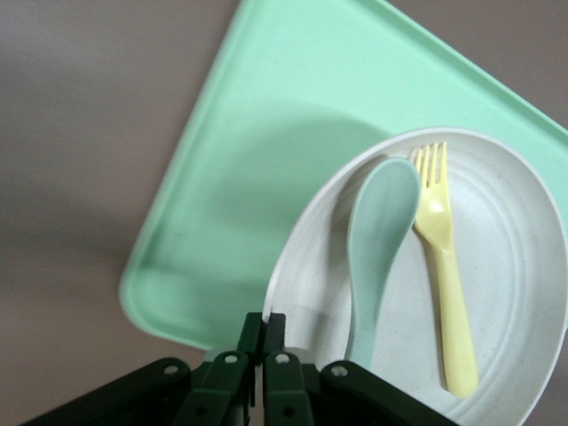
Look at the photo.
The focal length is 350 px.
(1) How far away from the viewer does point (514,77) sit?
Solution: 265 millimetres.
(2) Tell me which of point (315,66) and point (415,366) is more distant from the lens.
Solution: Point (315,66).
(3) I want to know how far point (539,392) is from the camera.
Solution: 190 millimetres.
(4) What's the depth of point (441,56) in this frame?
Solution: 244 millimetres.
